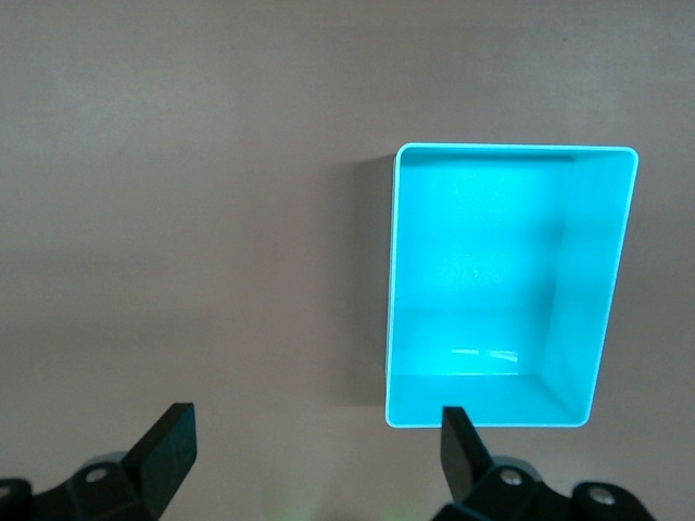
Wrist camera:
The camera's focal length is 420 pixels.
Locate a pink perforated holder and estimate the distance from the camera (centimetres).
not in view
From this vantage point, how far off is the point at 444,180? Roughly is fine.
approximately 51 centimetres
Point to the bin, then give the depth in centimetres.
595,284, 47 centimetres
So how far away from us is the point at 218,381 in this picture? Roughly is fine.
approximately 58 centimetres
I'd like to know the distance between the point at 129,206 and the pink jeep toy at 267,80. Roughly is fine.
no pink jeep toy in view
